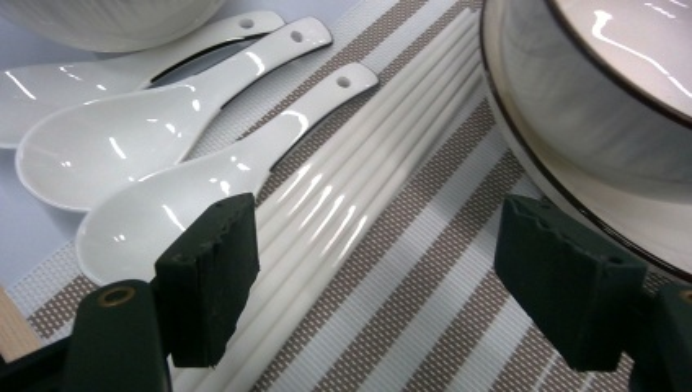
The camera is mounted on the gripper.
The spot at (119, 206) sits 12.5 centimetres from the camera.
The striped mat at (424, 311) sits 13.0 centimetres from the camera.
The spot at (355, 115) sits 15.5 centimetres from the camera.
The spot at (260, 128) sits 15.6 centimetres from the camera.
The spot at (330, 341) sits 12.5 centimetres from the camera.
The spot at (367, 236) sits 14.0 centimetres from the camera.
